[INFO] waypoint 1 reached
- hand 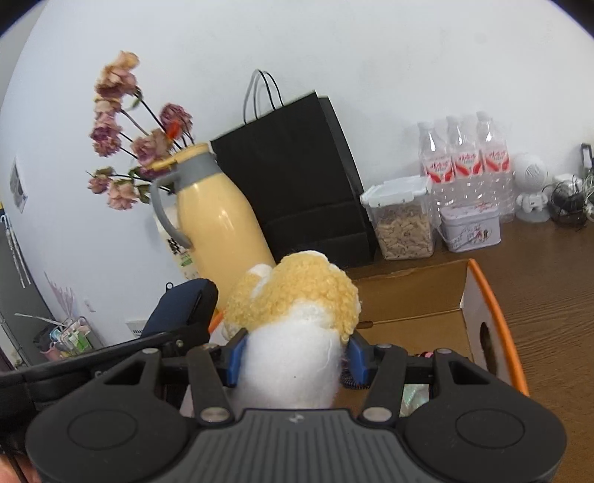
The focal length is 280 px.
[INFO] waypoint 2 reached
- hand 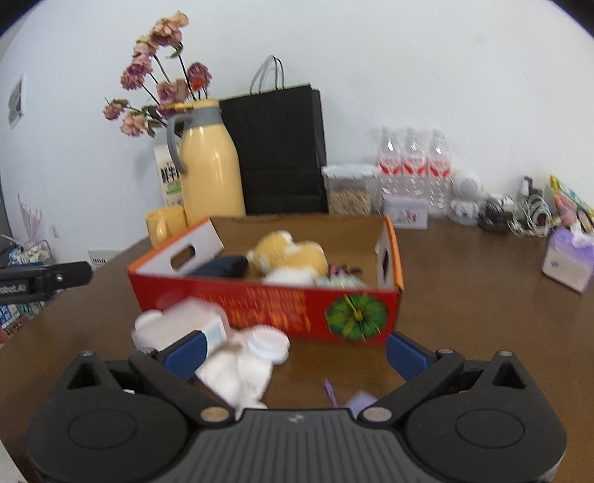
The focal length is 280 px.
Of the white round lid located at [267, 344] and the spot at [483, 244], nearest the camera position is the white round lid located at [267, 344].
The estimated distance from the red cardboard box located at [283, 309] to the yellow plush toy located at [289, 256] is 78 millimetres.
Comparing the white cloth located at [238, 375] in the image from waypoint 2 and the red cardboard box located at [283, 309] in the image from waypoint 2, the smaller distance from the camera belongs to the white cloth.
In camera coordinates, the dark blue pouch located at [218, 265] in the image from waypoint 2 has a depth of 390 millimetres.
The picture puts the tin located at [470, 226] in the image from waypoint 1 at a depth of 393 millimetres.
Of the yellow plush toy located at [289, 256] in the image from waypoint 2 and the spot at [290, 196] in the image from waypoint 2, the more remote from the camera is the spot at [290, 196] in the image from waypoint 2.
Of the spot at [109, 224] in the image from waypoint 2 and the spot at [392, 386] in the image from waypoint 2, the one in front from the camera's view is the spot at [392, 386] in the image from waypoint 2.
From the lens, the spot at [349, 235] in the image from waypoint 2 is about 452 millimetres away.
